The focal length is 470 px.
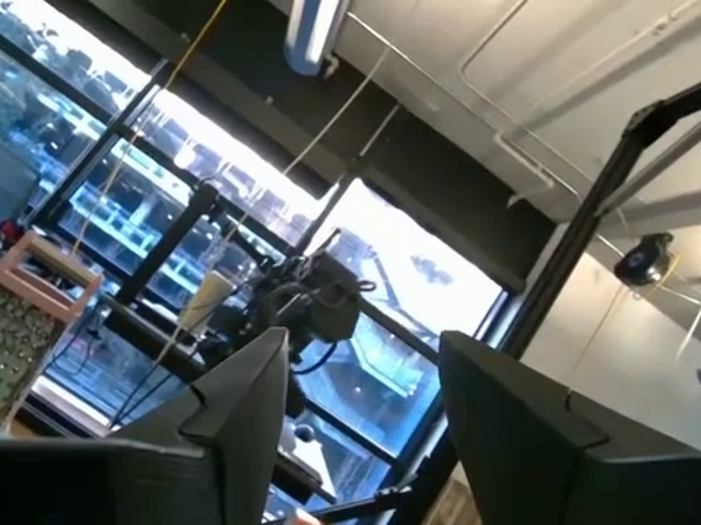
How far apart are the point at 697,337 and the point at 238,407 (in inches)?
149.25

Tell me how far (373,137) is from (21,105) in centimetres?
268.7

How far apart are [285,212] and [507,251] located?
1763 mm

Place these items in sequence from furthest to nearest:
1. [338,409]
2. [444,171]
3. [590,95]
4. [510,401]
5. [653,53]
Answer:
[444,171] → [338,409] → [590,95] → [653,53] → [510,401]

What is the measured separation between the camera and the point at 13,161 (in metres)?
3.098

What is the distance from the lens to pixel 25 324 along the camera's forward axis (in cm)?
55.4

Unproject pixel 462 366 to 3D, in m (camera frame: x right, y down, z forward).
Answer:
(0.021, 0.020, 0.092)

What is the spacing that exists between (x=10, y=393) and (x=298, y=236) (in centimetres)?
307.1

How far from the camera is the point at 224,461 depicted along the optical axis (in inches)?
2.34

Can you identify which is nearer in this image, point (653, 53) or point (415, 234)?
point (653, 53)

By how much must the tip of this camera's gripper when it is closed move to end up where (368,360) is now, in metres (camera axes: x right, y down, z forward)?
(0.131, 0.734, 3.523)

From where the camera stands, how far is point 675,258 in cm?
285.0

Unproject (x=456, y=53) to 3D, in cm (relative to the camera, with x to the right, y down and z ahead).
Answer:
(66.5, -132.8, 304.8)

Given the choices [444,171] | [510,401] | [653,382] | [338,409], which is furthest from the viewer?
[444,171]

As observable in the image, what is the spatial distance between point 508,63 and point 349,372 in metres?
2.345

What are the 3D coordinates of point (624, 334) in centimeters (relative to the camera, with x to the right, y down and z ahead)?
(174.7, 46.4, 312.9)

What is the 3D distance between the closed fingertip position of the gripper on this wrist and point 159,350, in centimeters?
118.4

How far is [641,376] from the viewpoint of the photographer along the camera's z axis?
3.082m

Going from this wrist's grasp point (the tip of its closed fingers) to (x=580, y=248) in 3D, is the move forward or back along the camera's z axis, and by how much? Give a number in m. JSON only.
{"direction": "forward", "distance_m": 0.734}

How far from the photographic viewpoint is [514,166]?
3.616 metres

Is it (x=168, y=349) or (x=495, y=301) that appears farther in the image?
(x=495, y=301)

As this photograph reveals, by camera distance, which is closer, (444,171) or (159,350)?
(159,350)

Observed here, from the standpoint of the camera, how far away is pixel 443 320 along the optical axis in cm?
383.4

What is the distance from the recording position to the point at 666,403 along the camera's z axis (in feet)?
10.009

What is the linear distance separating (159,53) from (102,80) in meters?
0.488

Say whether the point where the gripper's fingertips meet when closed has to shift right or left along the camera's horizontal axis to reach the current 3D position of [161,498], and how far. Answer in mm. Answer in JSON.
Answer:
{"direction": "left", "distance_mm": 20}

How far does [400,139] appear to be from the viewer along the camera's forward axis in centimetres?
377.8
